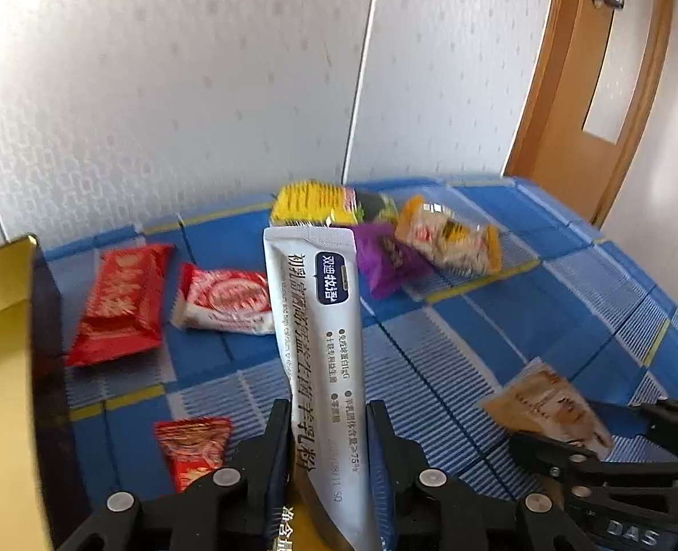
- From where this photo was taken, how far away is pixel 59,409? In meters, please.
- It's roughly 0.124m from the lens.
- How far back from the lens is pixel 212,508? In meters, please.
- Depth: 0.059m.
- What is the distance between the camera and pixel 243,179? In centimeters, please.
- The camera is 36.0cm from pixel 243,179.
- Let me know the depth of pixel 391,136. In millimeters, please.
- It's about 429mm away.
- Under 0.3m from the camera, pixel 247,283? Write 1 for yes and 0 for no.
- 1
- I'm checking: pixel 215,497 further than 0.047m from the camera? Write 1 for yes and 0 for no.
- 1
